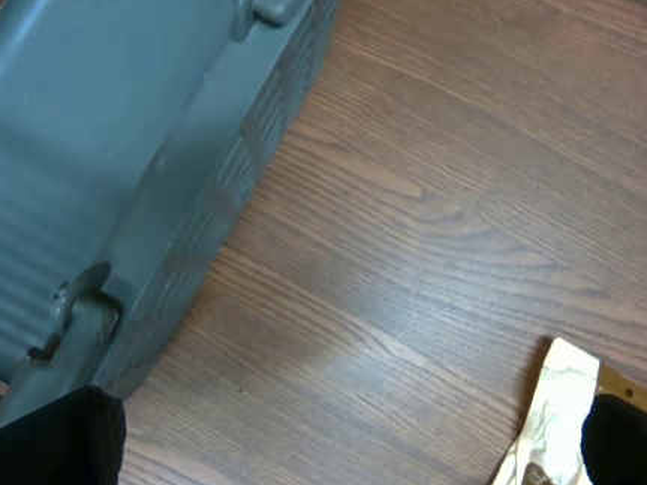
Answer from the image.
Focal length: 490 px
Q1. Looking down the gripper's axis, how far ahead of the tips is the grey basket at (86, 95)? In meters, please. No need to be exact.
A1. Close to 0.34 m.

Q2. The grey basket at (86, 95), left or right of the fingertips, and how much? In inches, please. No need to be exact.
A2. Roughly 9 in left for the grey basket at (86, 95).

